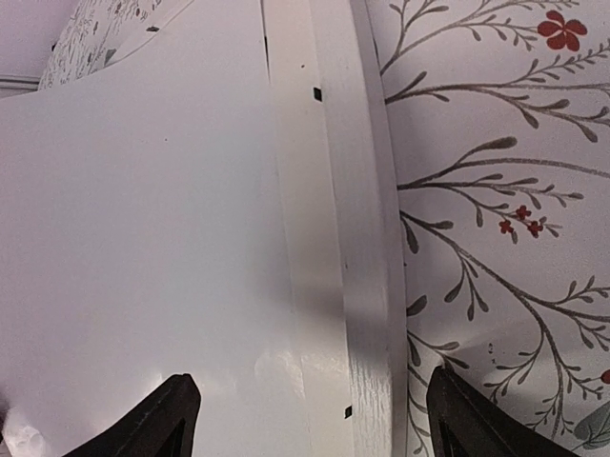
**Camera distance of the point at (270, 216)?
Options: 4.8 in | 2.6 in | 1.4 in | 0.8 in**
4.8 in

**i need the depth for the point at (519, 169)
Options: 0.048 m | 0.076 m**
0.076 m

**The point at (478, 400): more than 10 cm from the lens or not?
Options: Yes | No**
No

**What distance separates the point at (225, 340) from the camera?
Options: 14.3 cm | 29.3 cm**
14.3 cm

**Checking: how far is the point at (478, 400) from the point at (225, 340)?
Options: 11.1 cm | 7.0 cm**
11.1 cm

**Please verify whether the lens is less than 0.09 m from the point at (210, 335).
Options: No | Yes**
No

